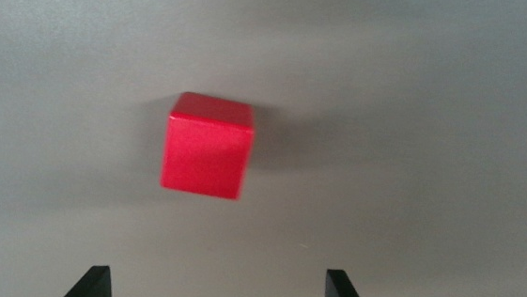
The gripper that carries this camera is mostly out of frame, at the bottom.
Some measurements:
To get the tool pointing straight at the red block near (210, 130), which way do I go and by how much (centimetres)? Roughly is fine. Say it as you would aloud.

Left one centimetre; up seven centimetres

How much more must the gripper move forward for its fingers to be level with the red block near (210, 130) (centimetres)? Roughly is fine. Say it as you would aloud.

Six centimetres

